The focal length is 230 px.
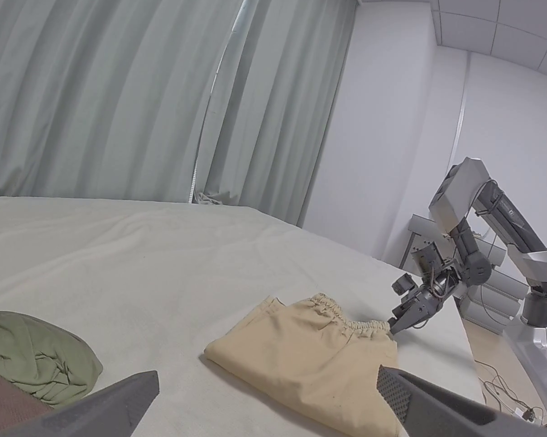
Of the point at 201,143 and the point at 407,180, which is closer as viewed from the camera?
the point at 201,143

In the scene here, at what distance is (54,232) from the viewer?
0.459 meters

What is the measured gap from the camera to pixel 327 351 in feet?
1.017

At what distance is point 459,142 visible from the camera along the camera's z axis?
7.256ft

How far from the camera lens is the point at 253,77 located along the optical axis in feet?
4.699

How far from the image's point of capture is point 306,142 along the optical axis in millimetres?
2132

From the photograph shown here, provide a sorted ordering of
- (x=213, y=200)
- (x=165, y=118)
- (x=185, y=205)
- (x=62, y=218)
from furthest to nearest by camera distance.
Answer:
1. (x=213, y=200)
2. (x=185, y=205)
3. (x=165, y=118)
4. (x=62, y=218)

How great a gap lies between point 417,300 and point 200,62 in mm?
1436

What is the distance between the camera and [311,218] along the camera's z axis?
2.398 meters

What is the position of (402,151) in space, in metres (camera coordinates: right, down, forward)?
(1.181, -0.647, 2.018)

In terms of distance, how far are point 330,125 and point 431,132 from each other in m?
1.225

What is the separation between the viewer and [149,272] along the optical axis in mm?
427

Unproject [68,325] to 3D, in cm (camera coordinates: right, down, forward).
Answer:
(-26.9, 13.1, 22.0)

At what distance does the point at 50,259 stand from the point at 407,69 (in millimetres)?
2812

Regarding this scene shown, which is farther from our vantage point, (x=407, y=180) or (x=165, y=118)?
(x=407, y=180)

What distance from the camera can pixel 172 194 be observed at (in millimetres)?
1307

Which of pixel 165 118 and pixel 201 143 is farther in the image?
pixel 201 143

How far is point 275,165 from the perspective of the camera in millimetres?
1967

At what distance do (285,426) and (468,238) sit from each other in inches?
17.86

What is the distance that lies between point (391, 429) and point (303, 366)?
0.423ft

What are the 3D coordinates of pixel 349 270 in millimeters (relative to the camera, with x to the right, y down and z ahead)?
(287, 188, 842)

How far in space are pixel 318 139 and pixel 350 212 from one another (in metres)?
0.768

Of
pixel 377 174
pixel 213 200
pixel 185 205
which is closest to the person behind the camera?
pixel 185 205
